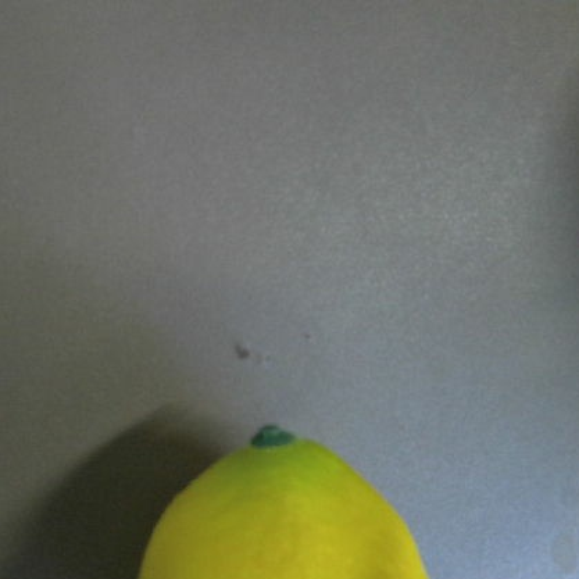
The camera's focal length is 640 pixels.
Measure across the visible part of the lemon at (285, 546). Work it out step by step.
Physical span ≈ 5.0 cm
Endpoints: (147, 546), (415, 546)
Span in pixels = 415 − 147 = 268 px
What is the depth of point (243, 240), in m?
0.15
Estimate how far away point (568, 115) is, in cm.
16.9
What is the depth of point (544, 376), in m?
0.17
